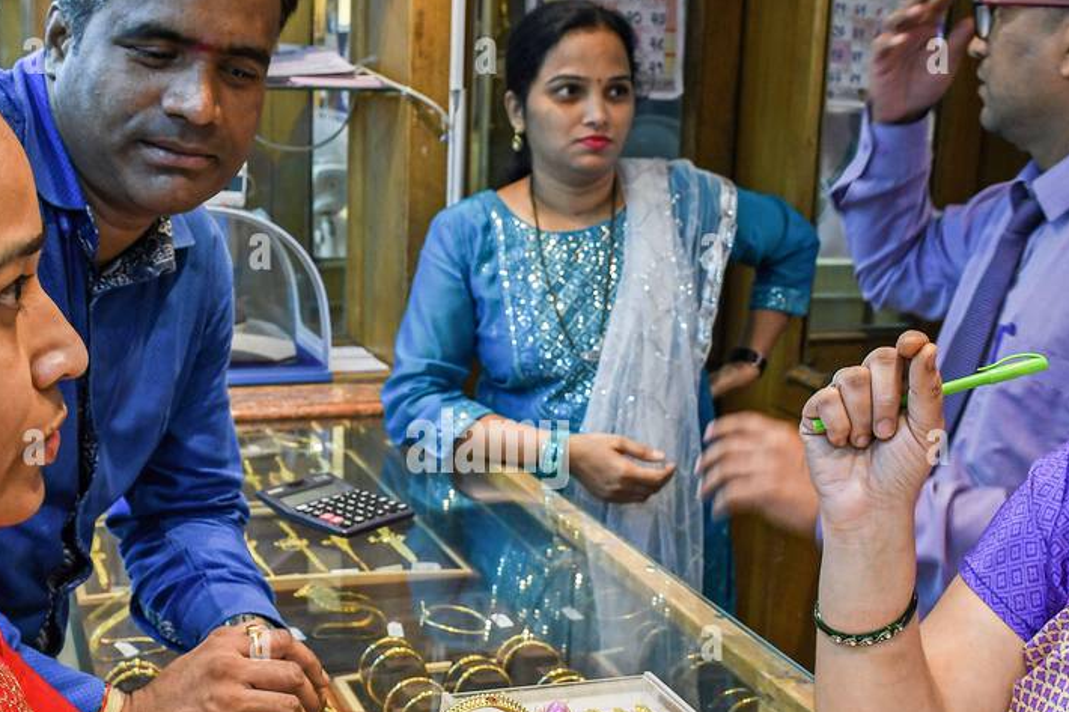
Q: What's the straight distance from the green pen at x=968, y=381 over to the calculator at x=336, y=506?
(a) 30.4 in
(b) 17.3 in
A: a
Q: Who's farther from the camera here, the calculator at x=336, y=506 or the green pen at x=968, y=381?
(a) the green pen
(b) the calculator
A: b
